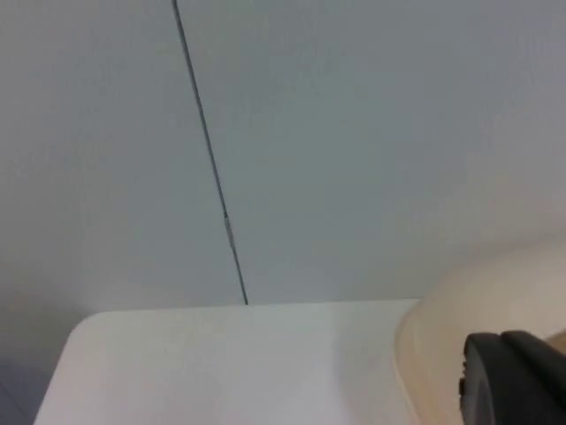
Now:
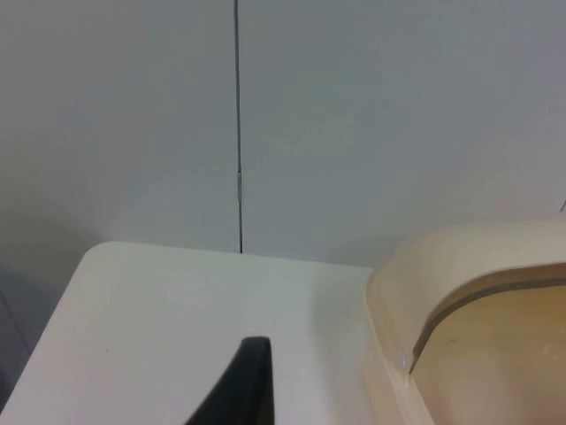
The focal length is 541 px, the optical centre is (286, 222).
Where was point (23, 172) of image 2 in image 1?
out of view
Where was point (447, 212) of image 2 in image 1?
[479, 225]
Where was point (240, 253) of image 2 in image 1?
[245, 305]
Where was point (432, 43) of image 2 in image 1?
[430, 29]
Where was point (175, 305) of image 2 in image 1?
[175, 381]
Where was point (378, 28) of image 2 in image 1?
[360, 22]
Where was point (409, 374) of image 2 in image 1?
out of view
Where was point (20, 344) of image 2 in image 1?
out of view
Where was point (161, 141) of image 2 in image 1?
[127, 195]
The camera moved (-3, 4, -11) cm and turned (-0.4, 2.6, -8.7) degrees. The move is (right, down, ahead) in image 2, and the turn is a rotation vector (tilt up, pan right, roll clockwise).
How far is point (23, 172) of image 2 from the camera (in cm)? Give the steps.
Match in image 1: out of view, so can't triangulate
Estimated depth ~ 70.6 cm
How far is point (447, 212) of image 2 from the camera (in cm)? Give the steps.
Match in image 1: (479, 225)
Lens distortion: small
Without the rotation = (479, 225) rotated by (0.4, -2.6, 8.7) degrees = (449, 248)
Shift in y = 248 - 212 = 36 px
Pixels from centre = 248 - 222 = 26 px
Depth = (focal length * move down - pixels from centre * move ahead) / shift = (541 * 4 - 26 * (-11)) / 36 = (2164 - (-286)) / 36 = 2450 / 36 = 68.1 cm
